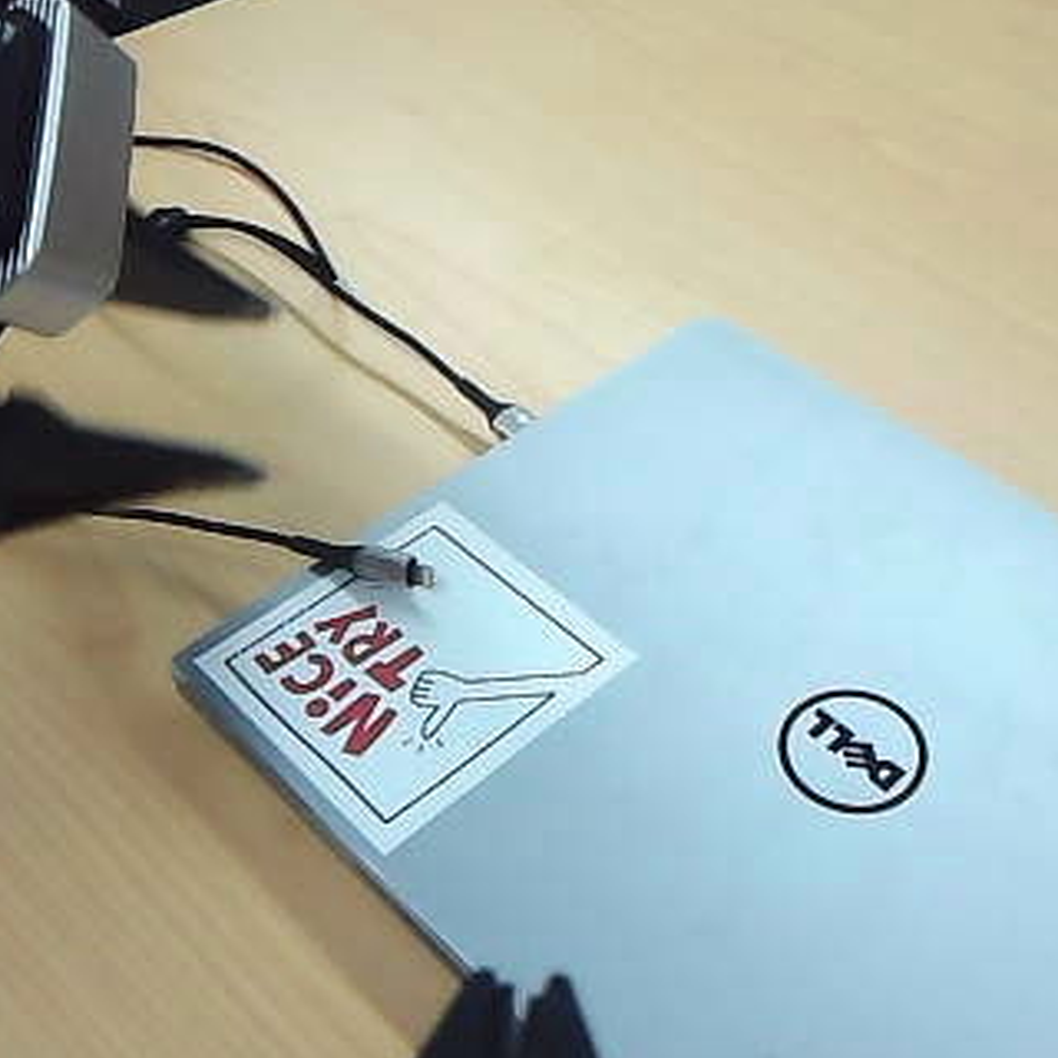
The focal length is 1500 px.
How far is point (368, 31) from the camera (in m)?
0.750
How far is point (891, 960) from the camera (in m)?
0.364
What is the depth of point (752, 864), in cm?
38.3
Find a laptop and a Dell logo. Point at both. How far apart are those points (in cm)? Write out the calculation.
Laptop: at (990, 904), depth ~ 37.4 cm
Dell logo: at (851, 742), depth ~ 40.9 cm
Gap across the image ~ 4.5 cm
Depth gap = 40.9 - 37.4 = 3.5 cm
Total distance = sqrt(gap across the image**2 + depth gap**2) = sqrt(4.5**2 + 3.5**2) = 5.7 cm
